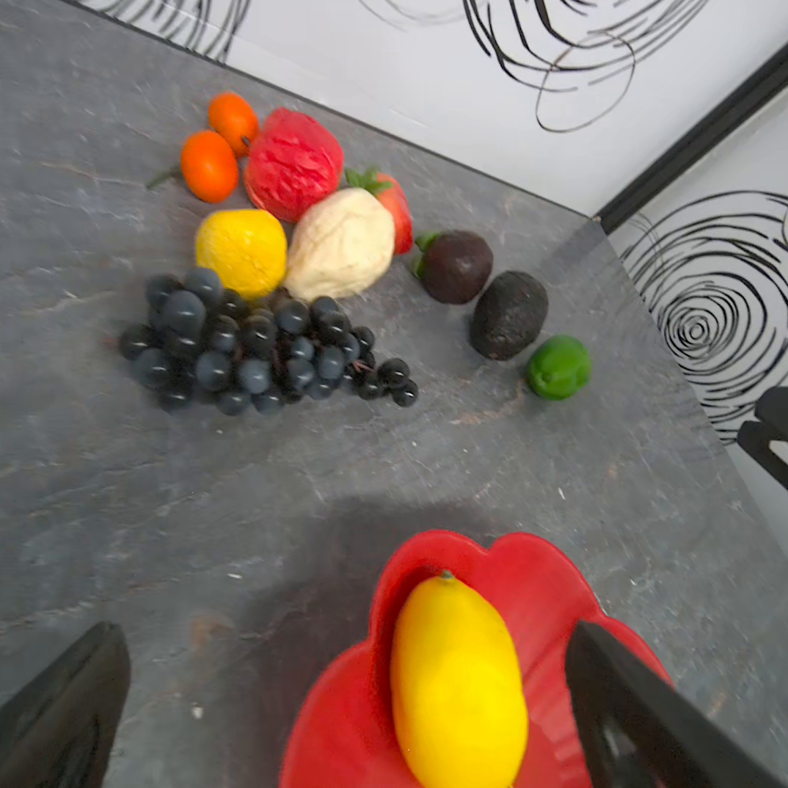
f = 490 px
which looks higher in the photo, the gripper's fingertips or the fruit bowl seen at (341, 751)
the gripper's fingertips
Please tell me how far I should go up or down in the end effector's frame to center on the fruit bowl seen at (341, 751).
down by 148mm
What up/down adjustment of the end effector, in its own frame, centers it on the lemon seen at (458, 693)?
down by 125mm
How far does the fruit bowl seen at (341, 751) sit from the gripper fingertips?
~158mm
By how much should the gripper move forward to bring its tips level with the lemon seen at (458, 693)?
~64mm
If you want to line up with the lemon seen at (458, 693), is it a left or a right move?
right
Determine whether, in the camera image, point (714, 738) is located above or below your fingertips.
below
